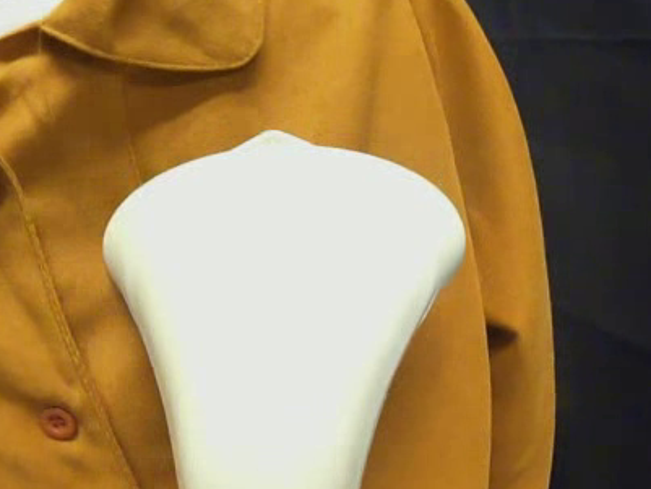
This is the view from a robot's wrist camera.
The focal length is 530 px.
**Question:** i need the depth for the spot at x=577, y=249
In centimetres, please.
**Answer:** Roughly 62.1 centimetres.

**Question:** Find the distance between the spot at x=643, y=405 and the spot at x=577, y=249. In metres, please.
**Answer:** Roughly 0.238 metres in a straight line.

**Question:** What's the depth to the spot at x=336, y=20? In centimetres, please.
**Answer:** The depth is 18.3 centimetres.

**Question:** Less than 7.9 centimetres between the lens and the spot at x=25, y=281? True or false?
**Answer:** False

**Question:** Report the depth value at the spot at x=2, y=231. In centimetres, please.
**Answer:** It's roughly 15.4 centimetres from the lens.

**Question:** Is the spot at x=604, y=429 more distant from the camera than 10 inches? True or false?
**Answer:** True

